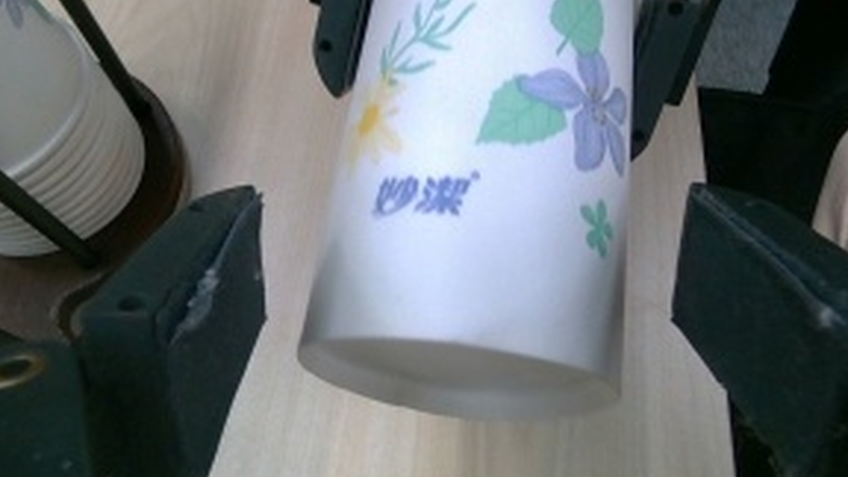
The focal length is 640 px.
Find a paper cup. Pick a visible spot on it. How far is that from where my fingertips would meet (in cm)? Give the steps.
Where the fingertips would meet: at (464, 228), depth: about 11.4 cm
Paper cup: at (490, 148), depth: about 9.6 cm
Ahead = object depth - fingertip depth = 9.6 - 11.4 = -1.8 cm
Right of the fingertips: about 0.2 cm
Down from the fingertips: about -1.3 cm
Straight-line distance = sqrt(ahead^2 + right^2 + down^2) = sqrt((-1.8)^2 + 0.2^2 + (-1.3)^2) = 2.2 cm
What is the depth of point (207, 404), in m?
0.077
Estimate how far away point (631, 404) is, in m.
0.223
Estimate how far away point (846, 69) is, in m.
0.461
